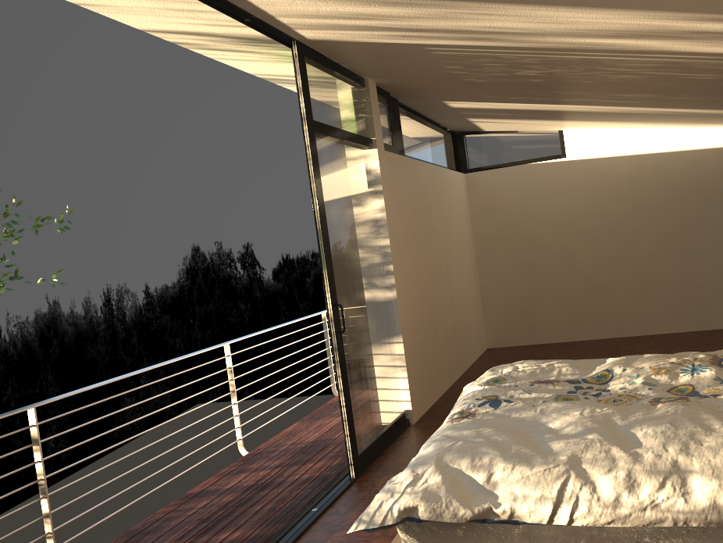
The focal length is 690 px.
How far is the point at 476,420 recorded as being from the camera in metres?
2.56

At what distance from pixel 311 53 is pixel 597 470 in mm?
2916

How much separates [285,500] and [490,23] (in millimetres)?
2689

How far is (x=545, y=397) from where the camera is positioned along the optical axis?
109 inches

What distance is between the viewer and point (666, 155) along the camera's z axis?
688 cm

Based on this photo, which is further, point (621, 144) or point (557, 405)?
point (621, 144)

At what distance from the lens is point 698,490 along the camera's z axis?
6.12 feet

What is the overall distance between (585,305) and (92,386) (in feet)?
17.2

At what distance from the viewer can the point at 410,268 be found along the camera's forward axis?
17.3ft

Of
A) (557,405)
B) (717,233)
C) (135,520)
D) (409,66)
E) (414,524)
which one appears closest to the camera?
(414,524)

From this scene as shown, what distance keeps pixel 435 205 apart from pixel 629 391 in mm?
3715

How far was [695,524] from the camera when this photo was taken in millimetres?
1857

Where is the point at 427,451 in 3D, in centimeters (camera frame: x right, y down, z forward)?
(22, 60, 230)

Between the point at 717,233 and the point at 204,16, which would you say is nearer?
the point at 204,16

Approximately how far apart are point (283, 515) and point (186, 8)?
2.52m

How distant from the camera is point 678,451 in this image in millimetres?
1955

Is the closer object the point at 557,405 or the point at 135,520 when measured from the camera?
the point at 557,405

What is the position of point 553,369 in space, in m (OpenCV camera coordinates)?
(0.91, 0.47, 3.24)

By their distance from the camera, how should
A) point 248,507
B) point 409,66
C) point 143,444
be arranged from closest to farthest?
point 248,507, point 409,66, point 143,444

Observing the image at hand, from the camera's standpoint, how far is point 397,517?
209 cm

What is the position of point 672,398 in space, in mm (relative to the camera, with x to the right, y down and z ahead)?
(1112, 454, 2400)

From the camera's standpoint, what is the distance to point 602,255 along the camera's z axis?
718 cm

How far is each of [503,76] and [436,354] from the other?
2304 mm
